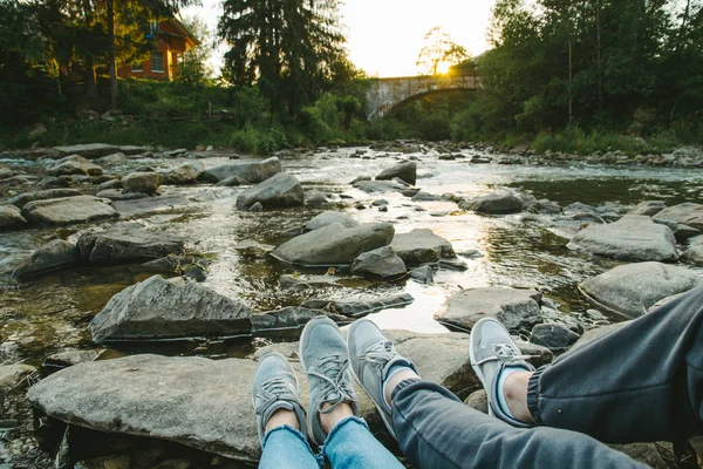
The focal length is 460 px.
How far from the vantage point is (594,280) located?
3449mm

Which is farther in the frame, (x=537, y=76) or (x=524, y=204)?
(x=537, y=76)

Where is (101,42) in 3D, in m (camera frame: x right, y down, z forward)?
(-11.51, -8.81, 21.39)

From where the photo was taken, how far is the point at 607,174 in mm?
12297

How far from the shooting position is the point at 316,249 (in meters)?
4.23

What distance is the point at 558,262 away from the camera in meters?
4.30

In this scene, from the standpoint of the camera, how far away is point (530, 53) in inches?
982

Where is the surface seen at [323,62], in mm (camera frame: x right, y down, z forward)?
(-1691, -10540, 28547)

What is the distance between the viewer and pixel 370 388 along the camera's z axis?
1760 mm

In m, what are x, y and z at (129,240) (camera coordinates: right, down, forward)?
(-2.01, 0.06, 4.21)

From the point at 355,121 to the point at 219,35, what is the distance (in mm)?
11665

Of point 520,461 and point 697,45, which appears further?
point 697,45

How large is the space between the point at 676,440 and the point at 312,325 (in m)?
1.39

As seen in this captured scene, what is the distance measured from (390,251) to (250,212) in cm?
331

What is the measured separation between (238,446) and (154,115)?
2395cm

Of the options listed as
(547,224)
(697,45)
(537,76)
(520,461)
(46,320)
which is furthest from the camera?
(537,76)

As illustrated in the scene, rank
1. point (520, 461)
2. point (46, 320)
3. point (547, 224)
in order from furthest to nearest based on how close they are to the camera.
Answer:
1. point (547, 224)
2. point (46, 320)
3. point (520, 461)

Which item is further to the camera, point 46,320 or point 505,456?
point 46,320

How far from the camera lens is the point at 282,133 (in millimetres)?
22688

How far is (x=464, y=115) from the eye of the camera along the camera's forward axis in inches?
1304

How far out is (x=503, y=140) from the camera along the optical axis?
87.8ft

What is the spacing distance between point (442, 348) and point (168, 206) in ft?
19.7

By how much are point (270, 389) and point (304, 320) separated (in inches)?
46.8
